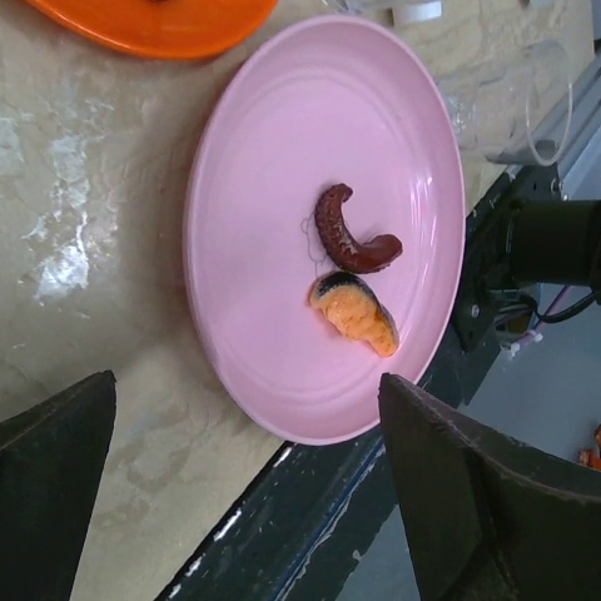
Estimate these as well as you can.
How big is the gap between the gripper tips and the pink plate at 277,150? Use mm. Just the number.
123

